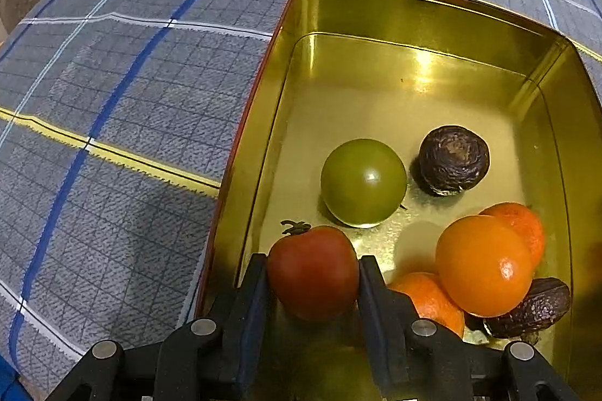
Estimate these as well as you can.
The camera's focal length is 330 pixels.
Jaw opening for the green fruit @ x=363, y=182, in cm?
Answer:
3.7
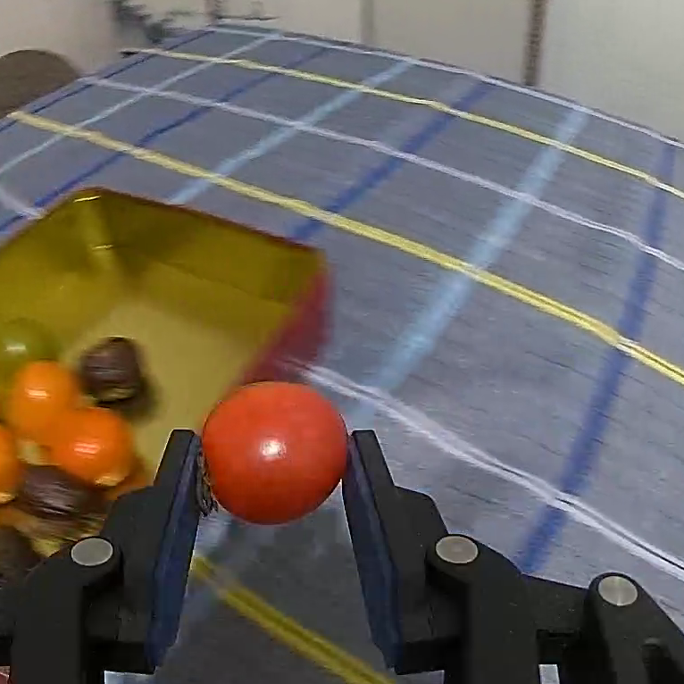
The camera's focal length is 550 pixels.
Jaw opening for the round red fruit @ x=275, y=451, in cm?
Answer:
2.9
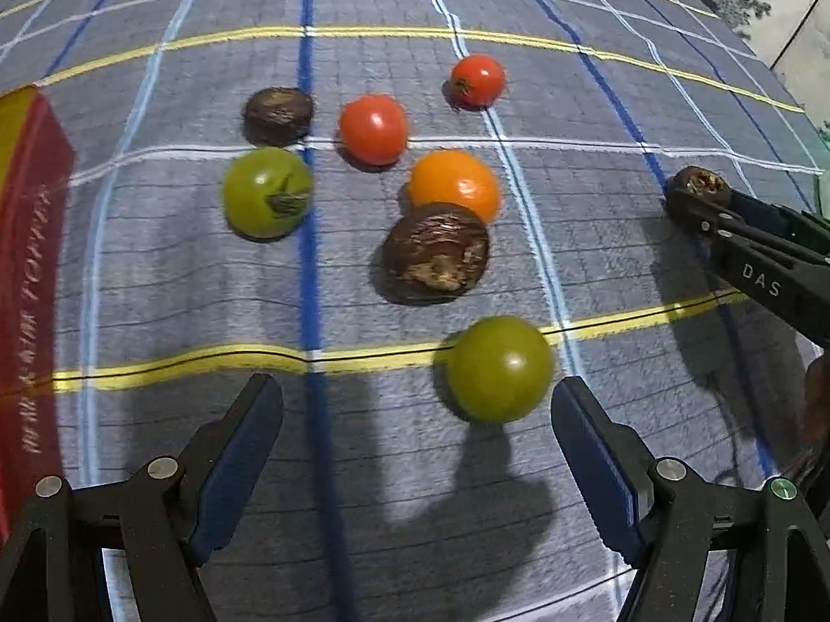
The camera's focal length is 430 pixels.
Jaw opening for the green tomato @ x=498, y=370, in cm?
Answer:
3.7
